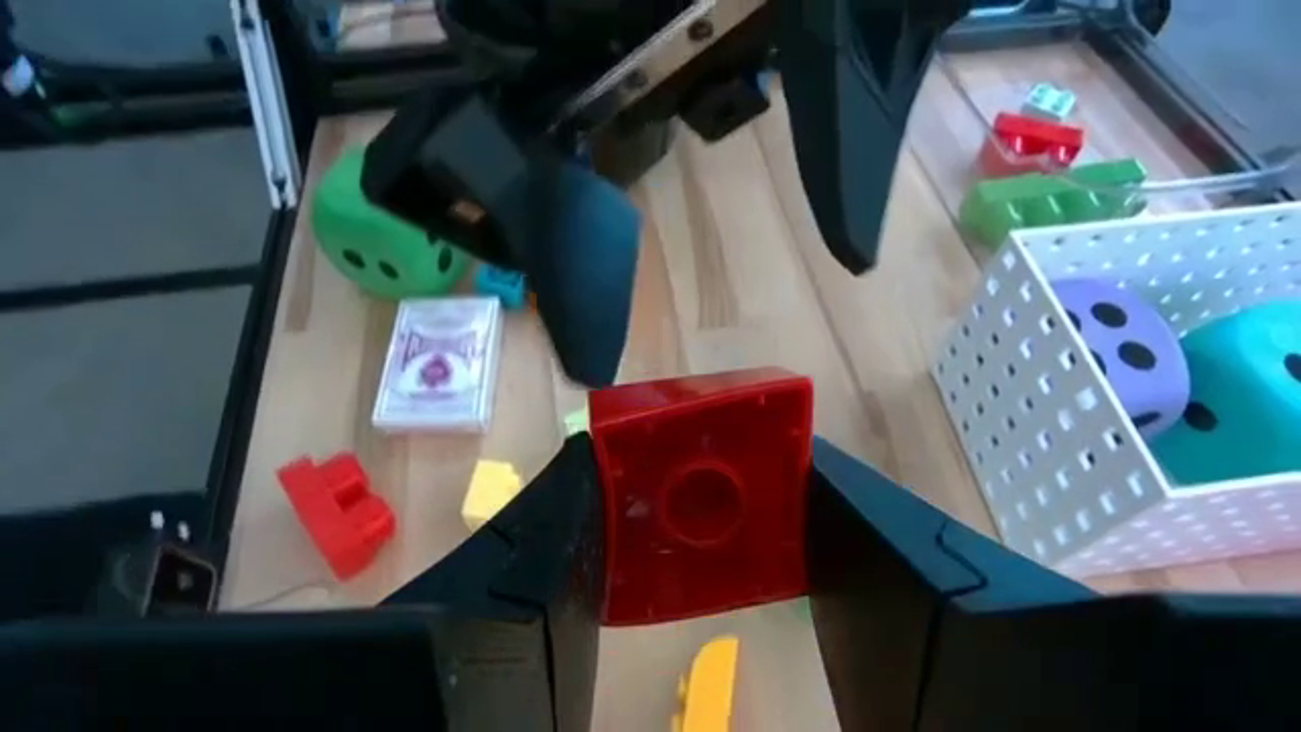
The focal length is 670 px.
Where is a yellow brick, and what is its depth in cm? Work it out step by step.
Pixel: (494, 484)
Edges: (462, 513), (510, 465)
Apparent size = sqrt((510 - 462)^2 + (513 - 465)^2) = 68 px
Real size ≈ 3.4 cm
Depth = focal length * real size / apparent size = 670 * 3.4 / 68 = 33.5 cm
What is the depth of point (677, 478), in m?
0.093
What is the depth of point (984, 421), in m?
0.365
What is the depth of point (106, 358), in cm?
43.7
